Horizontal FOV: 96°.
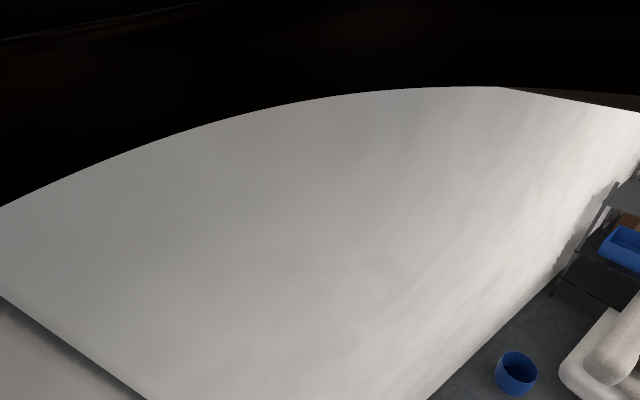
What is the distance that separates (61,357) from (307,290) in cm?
55.7

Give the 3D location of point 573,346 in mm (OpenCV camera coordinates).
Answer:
(2456, 1419, 2804)

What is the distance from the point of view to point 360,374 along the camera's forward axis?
1.440 meters

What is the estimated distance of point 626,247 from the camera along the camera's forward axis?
269.3cm

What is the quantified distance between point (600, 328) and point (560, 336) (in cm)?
37.4

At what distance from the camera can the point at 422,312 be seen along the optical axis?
59.59 inches

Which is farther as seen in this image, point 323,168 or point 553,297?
point 553,297

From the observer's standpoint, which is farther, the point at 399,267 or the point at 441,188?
the point at 399,267

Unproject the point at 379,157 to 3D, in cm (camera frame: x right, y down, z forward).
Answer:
(15.9, -11.4, 77.5)

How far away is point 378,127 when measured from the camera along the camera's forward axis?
72.2 cm

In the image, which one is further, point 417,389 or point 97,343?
point 417,389

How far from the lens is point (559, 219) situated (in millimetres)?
2215

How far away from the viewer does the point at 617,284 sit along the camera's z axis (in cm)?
284.7

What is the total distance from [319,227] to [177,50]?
2.410 ft

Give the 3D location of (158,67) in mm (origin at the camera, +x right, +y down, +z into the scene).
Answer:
(-20, -17, 36)

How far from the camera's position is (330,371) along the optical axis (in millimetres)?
1232

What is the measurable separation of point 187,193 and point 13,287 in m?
0.289

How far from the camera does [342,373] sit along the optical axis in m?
1.312

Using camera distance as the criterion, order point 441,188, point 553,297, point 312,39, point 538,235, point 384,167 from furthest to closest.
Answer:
1. point 553,297
2. point 538,235
3. point 441,188
4. point 384,167
5. point 312,39

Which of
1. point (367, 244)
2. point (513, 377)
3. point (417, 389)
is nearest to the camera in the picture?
point (367, 244)

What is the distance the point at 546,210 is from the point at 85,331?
93.14 inches

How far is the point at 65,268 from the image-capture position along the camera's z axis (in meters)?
0.480

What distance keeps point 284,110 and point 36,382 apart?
609 millimetres
